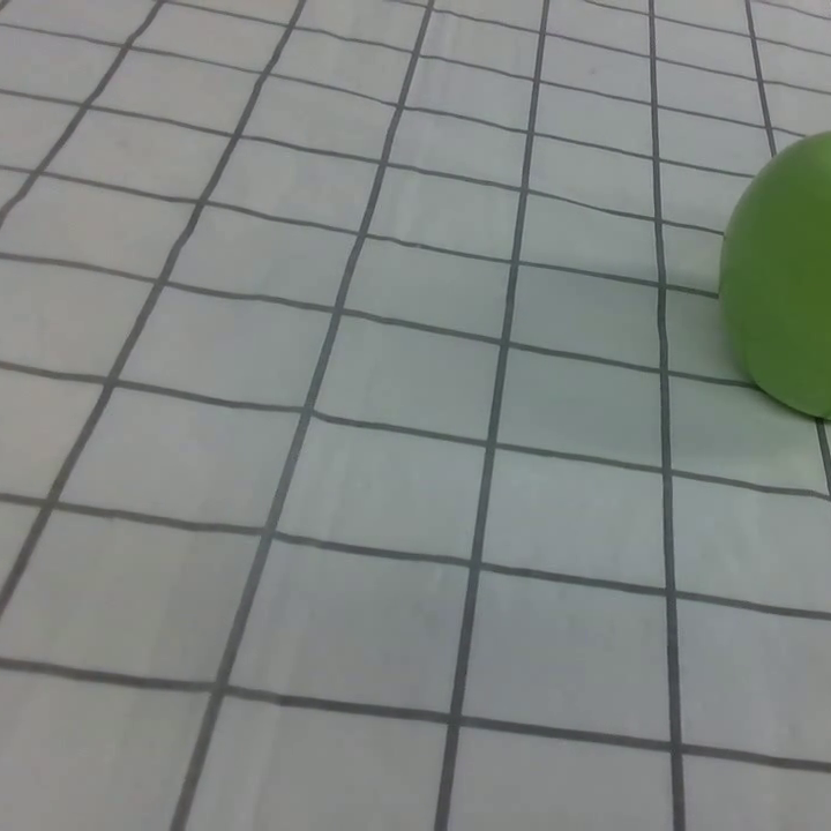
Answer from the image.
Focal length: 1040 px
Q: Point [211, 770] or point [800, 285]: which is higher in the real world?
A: point [800, 285]
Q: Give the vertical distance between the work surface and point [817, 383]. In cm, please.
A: 2.1
